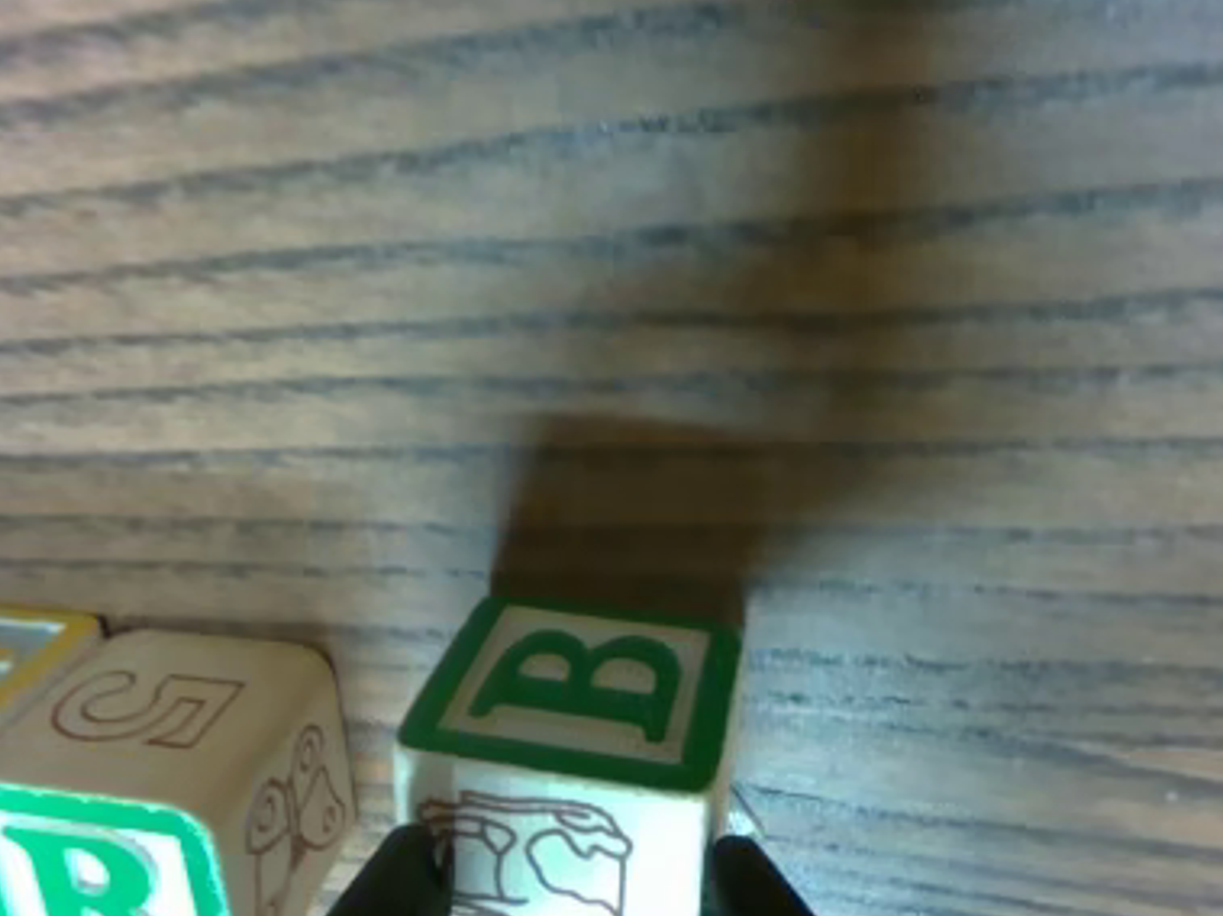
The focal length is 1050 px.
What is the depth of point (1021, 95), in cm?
9.1
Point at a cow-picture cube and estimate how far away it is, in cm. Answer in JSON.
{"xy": [566, 720], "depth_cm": 9.7}
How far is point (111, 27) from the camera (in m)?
0.102
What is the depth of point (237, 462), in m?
0.120
